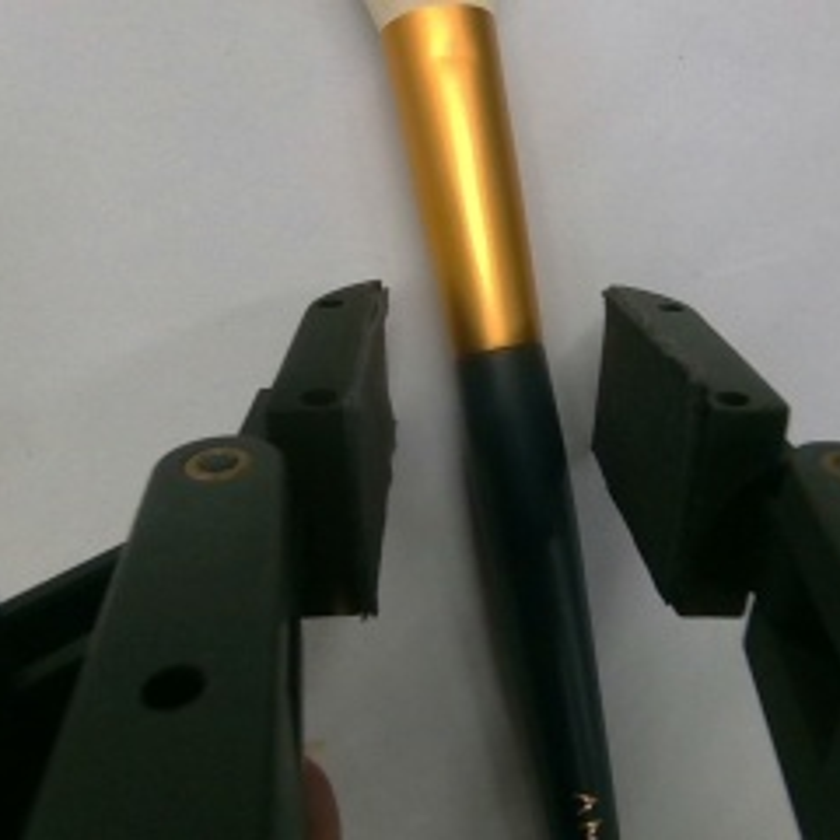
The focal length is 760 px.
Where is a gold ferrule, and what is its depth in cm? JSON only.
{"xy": [439, 40], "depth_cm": 10.0}
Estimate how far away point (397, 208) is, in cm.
11.0
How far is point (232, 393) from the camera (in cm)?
10.6
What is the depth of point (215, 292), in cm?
10.7
